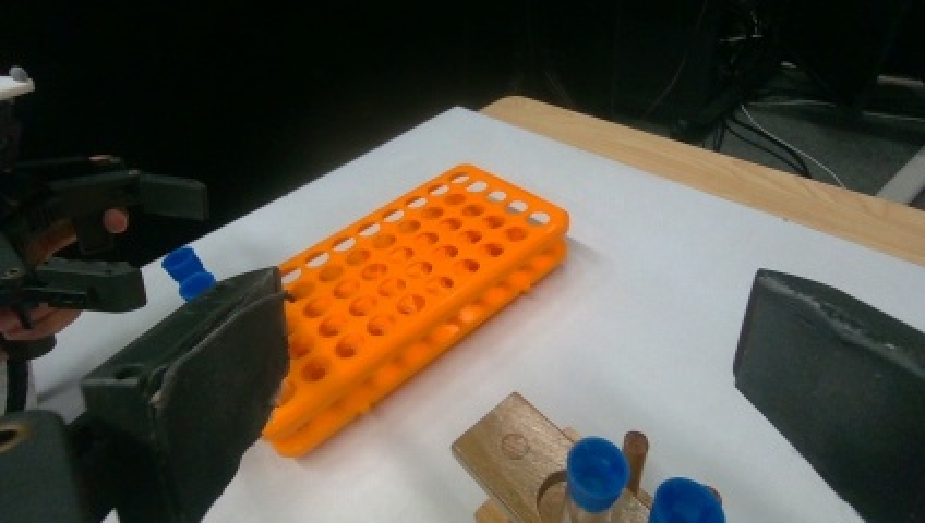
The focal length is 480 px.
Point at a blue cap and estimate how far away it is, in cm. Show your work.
Location: (596, 467)
Endpoints: (568, 473), (627, 473)
Size in pixels = 627 - 568 = 59 px
Actual size: about 1.5 cm
Depth = focal length * actual size / size in pixels = 480 * 1.5 / 59 = 12.2 cm
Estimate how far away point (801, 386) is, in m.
0.075
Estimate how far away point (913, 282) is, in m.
0.304
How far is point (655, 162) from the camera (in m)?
0.487
